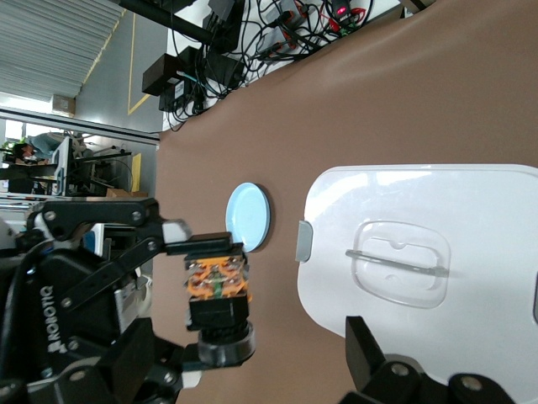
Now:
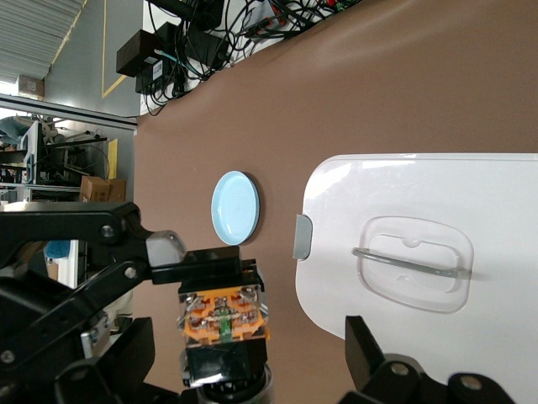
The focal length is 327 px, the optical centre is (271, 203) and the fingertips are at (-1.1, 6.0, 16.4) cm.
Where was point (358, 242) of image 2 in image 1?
[352, 245]
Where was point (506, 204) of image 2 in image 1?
[478, 209]
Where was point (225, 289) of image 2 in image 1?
[217, 258]
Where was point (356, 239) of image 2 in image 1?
[351, 242]
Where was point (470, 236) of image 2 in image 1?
[448, 238]
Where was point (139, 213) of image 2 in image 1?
[158, 206]
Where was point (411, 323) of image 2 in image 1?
[397, 318]
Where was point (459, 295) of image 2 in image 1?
[438, 292]
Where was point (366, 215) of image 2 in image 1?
[360, 221]
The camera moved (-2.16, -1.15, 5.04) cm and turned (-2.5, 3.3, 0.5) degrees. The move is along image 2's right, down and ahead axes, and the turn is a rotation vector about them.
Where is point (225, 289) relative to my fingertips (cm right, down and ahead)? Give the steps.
In image 1: (217, 258)
Lens distortion: small
Corrected for the turn = (217, 258) rotated by (2.5, -3.3, -0.5) degrees = (198, 245)
Disparity in y = 245 - 289 = -44 px
Pixels from centre = 245 - 203 = 42 px
Depth = (focal length · move down - pixels from centre · move ahead) / disparity = (327 · (-1.15) - 42 · 5.04) / (-44) = (-376.05 - 211.68) / (-44) = -587.73 / (-44) = 13.4 cm
Right of the camera = (x - centre x) · depth / focal length = (225 - 271) · 13.4 / 327 = -1.9 cm
Down from the camera = (y - centre y) · depth / focal length = (289 - 203) · 13.4 / 327 = 3.5 cm
Offset = (right, down, depth) - fingertips = (-1.9, 3.5, 13.4) - (-1.1, 6.0, 16.4) = (-0.8, -2.5, -3.0) cm
Between the fingers? no
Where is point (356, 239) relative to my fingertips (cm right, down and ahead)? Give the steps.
In image 1: (351, 242)
Lens distortion: small
Corrected for the turn = (351, 242) rotated by (2.5, -3.3, -0.5) degrees = (331, 227)
Disparity in x = 331 - 356 = -25 px
Pixels from centre = 331 - 271 = 60 px
Depth = (focal length · move right - pixels from centre · move ahead) / disparity = (327 · (-2.16) - 60 · 5.04) / (-25) = (-706.32 - 302.4) / (-25) = -1008.72 / (-25) = 40.3 cm
Right of the camera ≈ 10.7 cm
Down from the camera ≈ 4.5 cm
Offset = (right, down, depth) - fingertips = (10.7, 4.5, 40.3) - (-1.1, 6.0, 16.4) = (11.8, -1.5, 23.9) cm
Between the fingers? no
